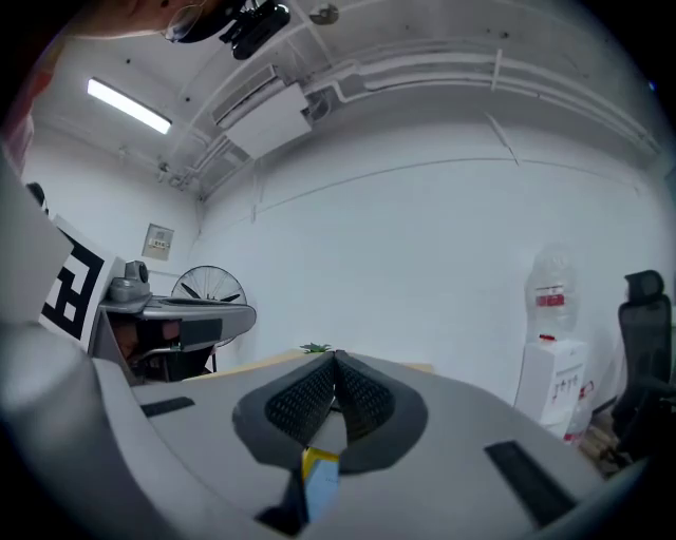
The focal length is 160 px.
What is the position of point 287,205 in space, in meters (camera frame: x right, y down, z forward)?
(-0.484, -0.670, 1.456)

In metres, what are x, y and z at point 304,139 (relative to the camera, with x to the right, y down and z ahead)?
(-0.395, -1.627, 1.585)

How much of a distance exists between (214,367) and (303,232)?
155.4 cm

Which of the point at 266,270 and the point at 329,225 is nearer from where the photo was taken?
the point at 329,225

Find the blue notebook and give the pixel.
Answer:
[320, 476]

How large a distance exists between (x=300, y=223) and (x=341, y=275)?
2.050 feet

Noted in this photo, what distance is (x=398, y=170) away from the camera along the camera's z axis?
3.474 ft

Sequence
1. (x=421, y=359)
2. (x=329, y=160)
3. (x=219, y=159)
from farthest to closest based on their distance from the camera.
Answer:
1. (x=219, y=159)
2. (x=329, y=160)
3. (x=421, y=359)

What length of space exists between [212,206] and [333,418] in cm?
330.4

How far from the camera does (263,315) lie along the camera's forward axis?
4.411ft

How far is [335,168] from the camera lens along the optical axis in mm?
1303

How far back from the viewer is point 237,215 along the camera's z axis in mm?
1825

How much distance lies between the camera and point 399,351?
87.3cm

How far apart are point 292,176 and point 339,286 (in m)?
1.30

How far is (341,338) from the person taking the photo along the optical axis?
103.3cm

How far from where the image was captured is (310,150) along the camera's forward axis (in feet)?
4.92

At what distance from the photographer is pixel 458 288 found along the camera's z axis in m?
0.80

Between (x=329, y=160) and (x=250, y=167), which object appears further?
(x=250, y=167)
